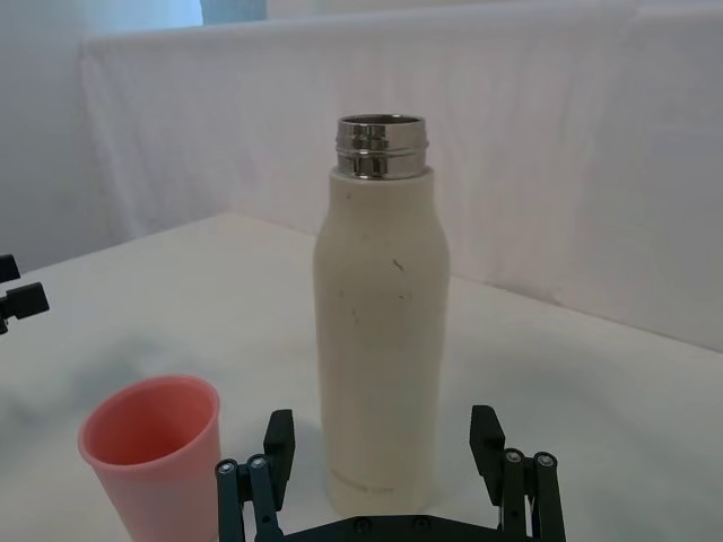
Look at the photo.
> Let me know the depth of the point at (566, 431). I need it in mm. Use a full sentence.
From the viewpoint of this photo, the point at (566, 431) is 328 mm away.
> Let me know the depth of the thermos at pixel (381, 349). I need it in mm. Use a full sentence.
From the viewpoint of this photo, the thermos at pixel (381, 349) is 207 mm away.
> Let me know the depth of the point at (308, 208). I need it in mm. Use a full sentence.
From the viewpoint of this photo, the point at (308, 208) is 669 mm away.
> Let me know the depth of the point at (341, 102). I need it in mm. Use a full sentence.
From the viewpoint of this photo, the point at (341, 102) is 558 mm away.
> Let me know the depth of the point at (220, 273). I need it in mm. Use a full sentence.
From the viewpoint of this photo, the point at (220, 273) is 584 mm away.
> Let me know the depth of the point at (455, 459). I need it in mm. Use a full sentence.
From the viewpoint of this photo, the point at (455, 459) is 305 mm away.
